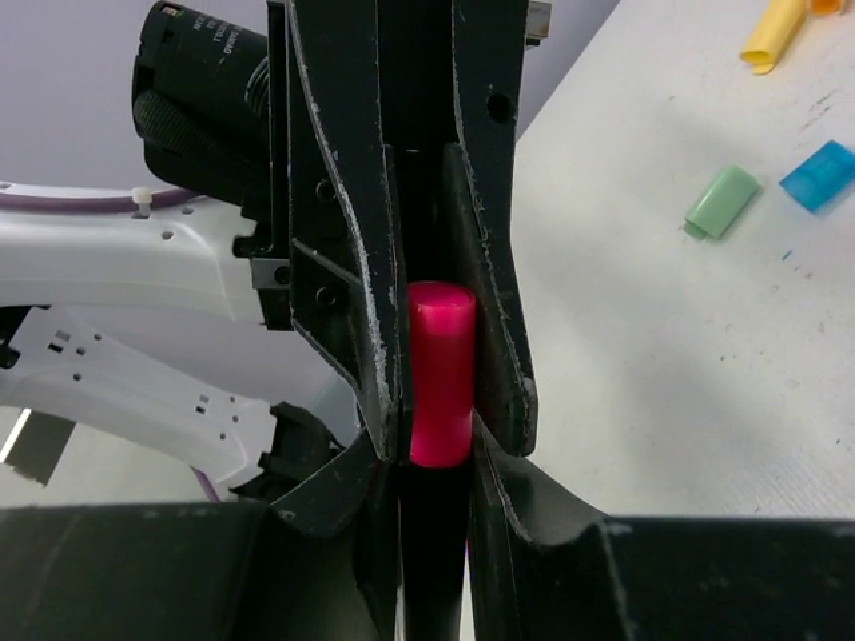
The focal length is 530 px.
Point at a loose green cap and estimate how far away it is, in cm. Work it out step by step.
Location: (722, 200)
Edges: (704, 192), (736, 217)
Apparent size = √((736 - 704)² + (217 - 192)²) = 41 px
Actual size ≈ 2.4 cm
Distance from the camera = focal length · actual size / apparent size = 530 · 2.4 / 41 = 31.0 cm
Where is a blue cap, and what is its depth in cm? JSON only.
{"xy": [818, 174], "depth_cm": 26.7}
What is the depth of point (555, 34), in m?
0.56
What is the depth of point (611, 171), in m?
0.43
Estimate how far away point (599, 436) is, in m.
0.34
